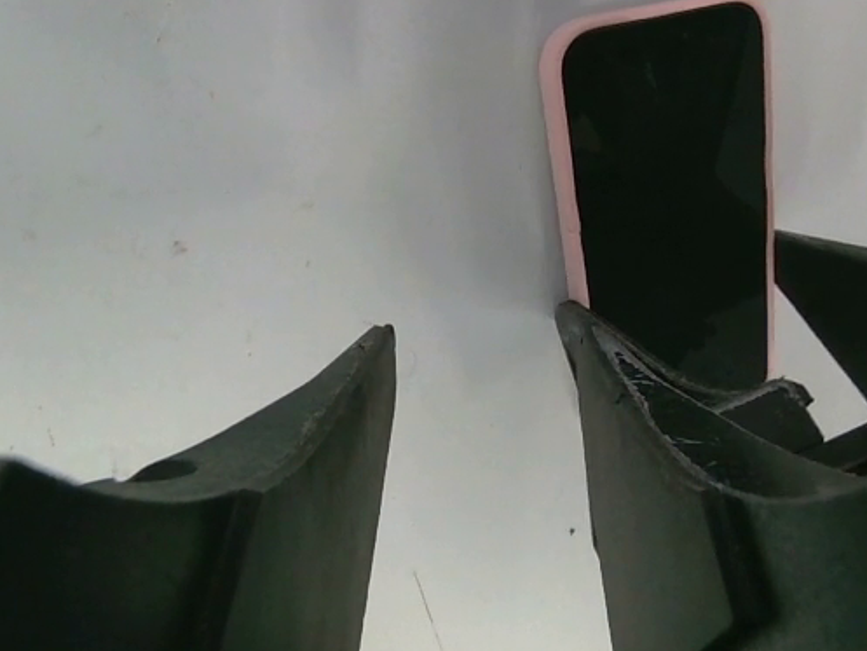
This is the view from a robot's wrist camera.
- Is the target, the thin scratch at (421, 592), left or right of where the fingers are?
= left
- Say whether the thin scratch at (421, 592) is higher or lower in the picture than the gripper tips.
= lower
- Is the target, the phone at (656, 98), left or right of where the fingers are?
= right
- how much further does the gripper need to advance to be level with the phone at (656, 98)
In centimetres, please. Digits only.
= 9.1
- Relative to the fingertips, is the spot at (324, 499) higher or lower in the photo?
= lower
